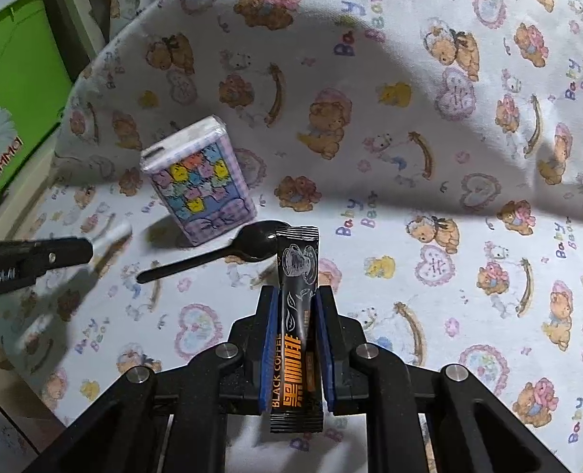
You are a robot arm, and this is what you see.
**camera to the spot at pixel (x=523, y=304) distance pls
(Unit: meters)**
I'd say 0.136m.

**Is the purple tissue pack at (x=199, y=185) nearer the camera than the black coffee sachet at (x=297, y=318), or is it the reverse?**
That would be the black coffee sachet.

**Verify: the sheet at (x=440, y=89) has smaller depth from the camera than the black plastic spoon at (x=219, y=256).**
Yes

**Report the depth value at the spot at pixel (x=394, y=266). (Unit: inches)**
6.7in or so.

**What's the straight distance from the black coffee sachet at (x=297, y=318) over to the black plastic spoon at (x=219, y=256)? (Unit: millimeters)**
approx 98mm

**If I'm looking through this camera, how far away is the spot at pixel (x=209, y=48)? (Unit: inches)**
It's 5.4in away.

